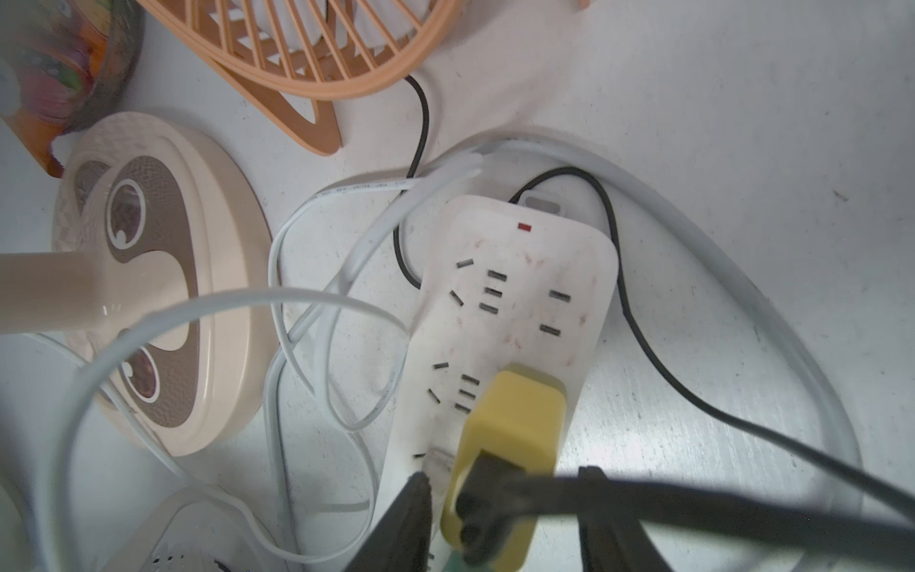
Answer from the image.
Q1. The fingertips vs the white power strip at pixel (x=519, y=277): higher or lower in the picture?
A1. Lower.

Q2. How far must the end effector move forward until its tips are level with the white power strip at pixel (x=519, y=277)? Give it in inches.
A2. 2.3 inches.

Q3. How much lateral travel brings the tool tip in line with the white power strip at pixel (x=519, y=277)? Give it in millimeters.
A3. Right 17 millimeters.

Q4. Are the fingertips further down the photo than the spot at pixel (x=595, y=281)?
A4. Yes.

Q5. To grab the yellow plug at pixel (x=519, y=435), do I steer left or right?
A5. Right.

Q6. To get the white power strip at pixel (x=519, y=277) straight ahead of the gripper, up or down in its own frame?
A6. Up.

